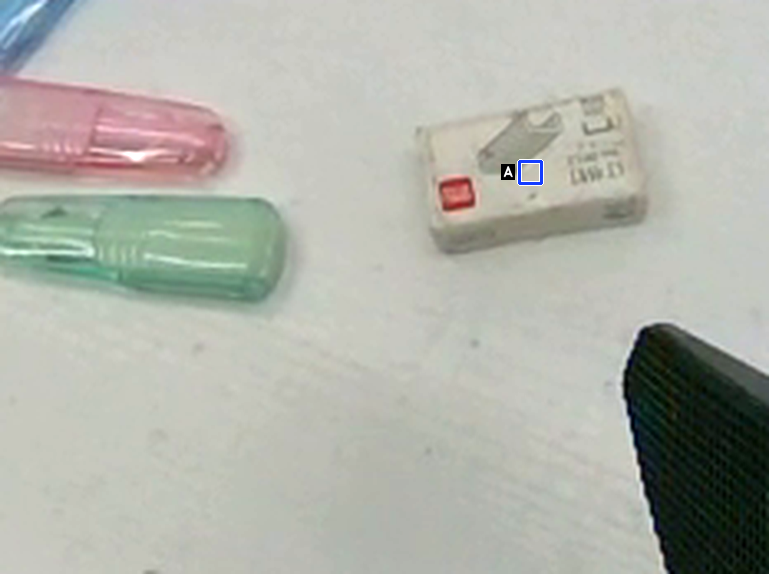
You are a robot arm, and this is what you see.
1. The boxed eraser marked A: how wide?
3 cm
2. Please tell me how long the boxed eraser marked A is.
5 cm
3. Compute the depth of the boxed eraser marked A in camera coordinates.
32 cm
